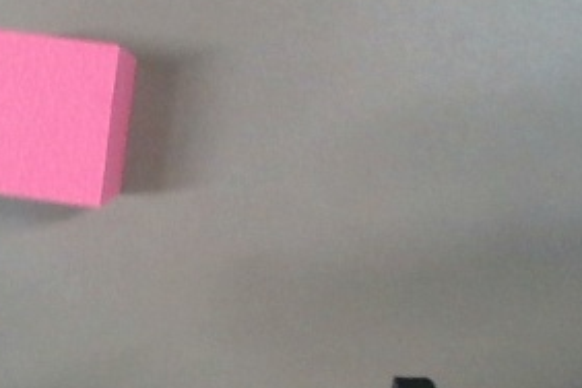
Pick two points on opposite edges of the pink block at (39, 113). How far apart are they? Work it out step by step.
Actual size ≈ 6.1 cm
Edges: (28, 199), (50, 35)
Apparent size = √((50 - 28)² + (199 - 35)²) = 165 px
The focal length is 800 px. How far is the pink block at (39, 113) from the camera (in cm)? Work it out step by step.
Distance = focal length × actual size / apparent size = 800 × 6.1 / 165 = 29.6 cm
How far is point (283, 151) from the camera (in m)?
0.352
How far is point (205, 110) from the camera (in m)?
0.353
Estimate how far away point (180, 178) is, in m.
0.352
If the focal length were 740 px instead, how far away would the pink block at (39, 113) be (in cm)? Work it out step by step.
Distance = focal length × actual size / apparent size = 740 × 6.1 / 165 = 27.4 cm
